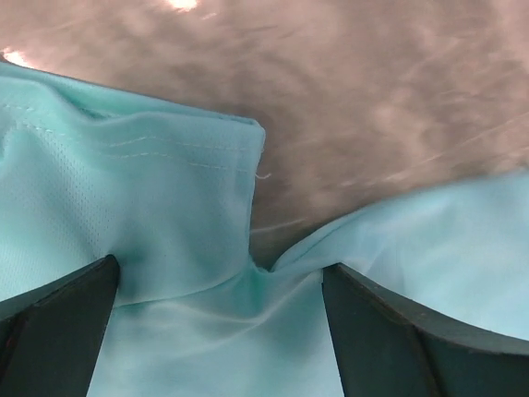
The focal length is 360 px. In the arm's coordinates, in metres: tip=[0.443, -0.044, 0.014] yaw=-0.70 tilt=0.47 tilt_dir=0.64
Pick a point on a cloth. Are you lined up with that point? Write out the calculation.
Cloth: pixel (64, 173)
Going straight down, the gripper lands at: (217, 266)
Offset right in the picture ~ -0.053 m
Offset up in the picture ~ 0.043 m
Picture right, in the arm's axes = (cos(yaw), sin(yaw)) = (cos(-0.70), sin(-0.70)) = (0.765, -0.644)
Picture up, in the arm's axes = (-sin(yaw), cos(yaw)) = (0.644, 0.765)
Move = offset right * picture right + offset up * picture up = -0.053 * (0.765, -0.644) + 0.043 * (0.644, 0.765) = (-0.013, 0.067) m
Goal = tip + move = (0.443, -0.044) + (-0.013, 0.067) = (0.430, 0.023) m
Length of the move = sqrt((-0.013)**2 + 0.067**2) = 0.068 m
Lined up (within 0.02 m)? 0.068 >= 0.02, so no
